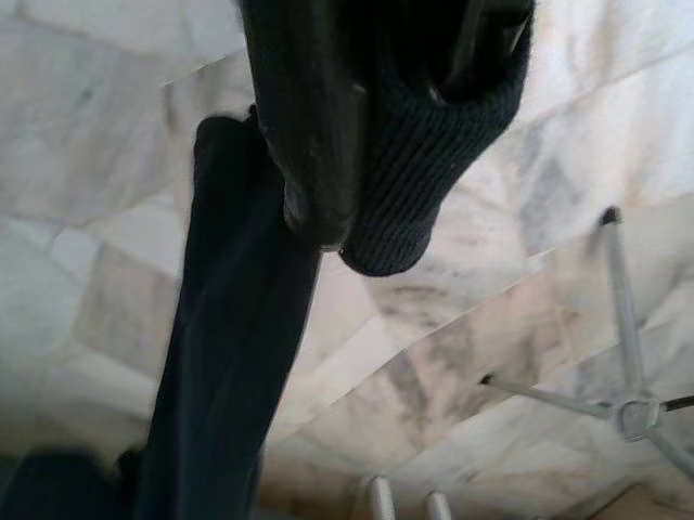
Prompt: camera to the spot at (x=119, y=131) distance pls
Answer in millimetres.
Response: 676

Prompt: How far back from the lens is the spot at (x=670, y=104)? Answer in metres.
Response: 0.729

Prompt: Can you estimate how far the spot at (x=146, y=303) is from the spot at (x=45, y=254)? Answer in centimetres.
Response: 19.5

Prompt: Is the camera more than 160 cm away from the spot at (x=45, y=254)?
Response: No.

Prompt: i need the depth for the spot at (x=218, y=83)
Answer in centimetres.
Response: 65.1

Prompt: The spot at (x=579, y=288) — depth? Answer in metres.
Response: 0.901

